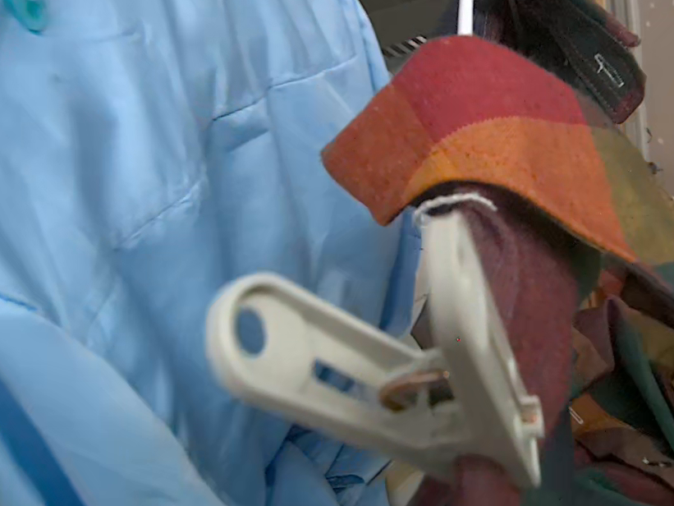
camera to the surface at x=293, y=217 distance pls
Give it in mm. Answer in a sentence.

The camera is 424 mm from the surface at x=293, y=217.

Estimate how far from the lens the surface at x=52, y=67 is. Give it in mm. Tell me briefly.

About 247 mm from the camera.

Say how far the surface at x=293, y=217 is from the surface at x=298, y=57. Give it in mm. Answer in a sentence.

The distance is about 108 mm.

Let me know the depth of the surface at x=82, y=136. Give it in mm. Answer in a sentence.

The camera is 254 mm from the surface at x=82, y=136.

